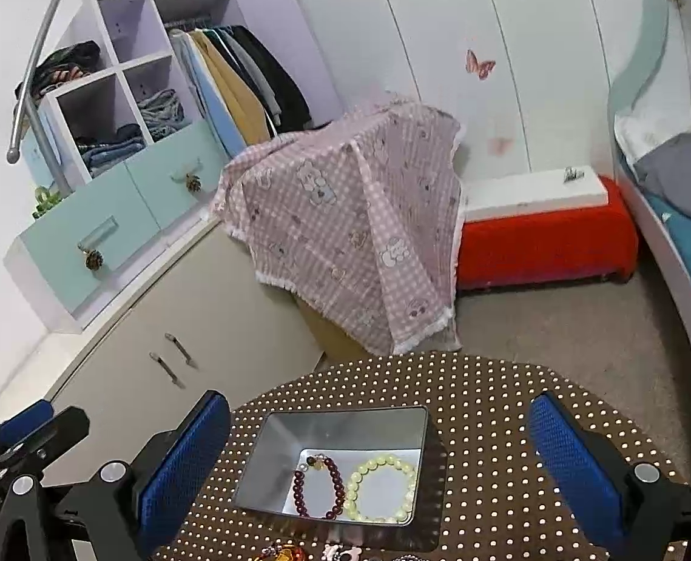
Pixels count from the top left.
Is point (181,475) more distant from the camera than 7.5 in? no
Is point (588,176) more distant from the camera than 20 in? yes
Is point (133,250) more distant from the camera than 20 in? yes
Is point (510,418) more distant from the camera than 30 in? no
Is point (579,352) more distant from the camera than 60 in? no
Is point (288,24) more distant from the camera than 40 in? yes
